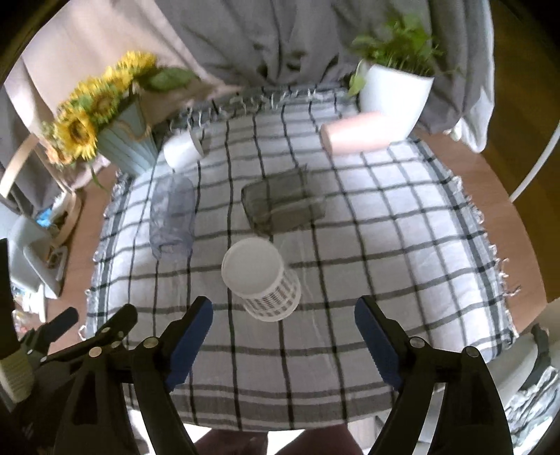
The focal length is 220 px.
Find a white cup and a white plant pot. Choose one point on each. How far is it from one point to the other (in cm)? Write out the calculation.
White cup: at (255, 272), depth: about 17.5 cm
White plant pot: at (395, 93), depth: about 26.0 cm
Offset across the image: about 34.0 cm
Depth offset = 26.0 - 17.5 = 8.5 cm
Total distance = sqrt(offset across the image^2 + depth offset^2) = sqrt(34.0^2 + 8.5^2) = 35.0 cm
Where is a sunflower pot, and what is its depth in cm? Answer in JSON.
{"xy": [127, 142], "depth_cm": 32.0}
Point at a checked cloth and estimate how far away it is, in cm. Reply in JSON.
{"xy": [401, 236], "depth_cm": 26.9}
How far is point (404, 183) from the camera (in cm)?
30.8
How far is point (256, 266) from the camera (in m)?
0.177
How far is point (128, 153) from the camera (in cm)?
34.1
